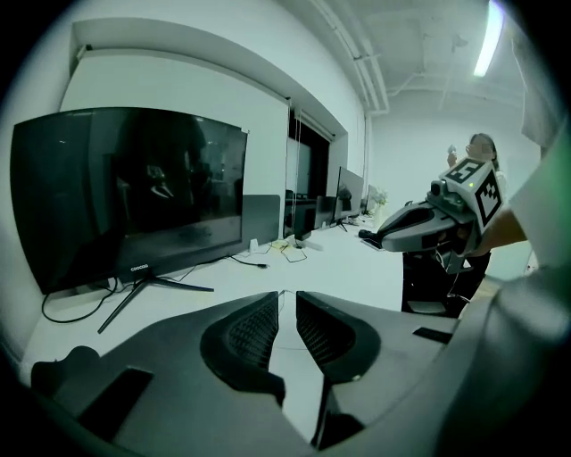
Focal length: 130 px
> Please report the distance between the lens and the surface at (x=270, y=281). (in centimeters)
42.8 cm
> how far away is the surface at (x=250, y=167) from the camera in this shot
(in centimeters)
75.7 cm
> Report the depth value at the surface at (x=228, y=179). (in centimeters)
36.6 cm
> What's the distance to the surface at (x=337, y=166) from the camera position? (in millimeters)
1575 mm
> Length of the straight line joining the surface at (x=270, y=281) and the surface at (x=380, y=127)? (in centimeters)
338.7 cm
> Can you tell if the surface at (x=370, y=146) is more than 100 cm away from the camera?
yes
